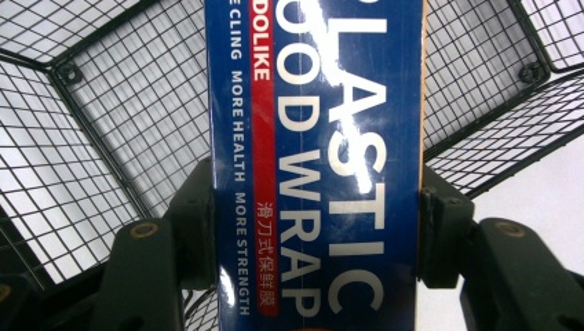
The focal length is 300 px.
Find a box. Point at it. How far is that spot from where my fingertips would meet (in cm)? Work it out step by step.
Where the fingertips would meet: pixel (315, 182), depth ≈ 11.2 cm
Box: pixel (314, 61), depth ≈ 7.3 cm
Ahead = object depth − fingertip depth = 7.3 − 11.2 = -3.9 cm
Right of the fingertips ≈ -0.3 cm
Down from the fingertips ≈ -3.2 cm
Distance = √(ahead² + right² + down²) = √((-3.9)² + (-0.3)² + (-3.2)²) = 5.1 cm
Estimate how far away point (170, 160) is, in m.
0.234
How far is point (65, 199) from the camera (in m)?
0.231
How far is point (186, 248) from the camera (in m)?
0.074
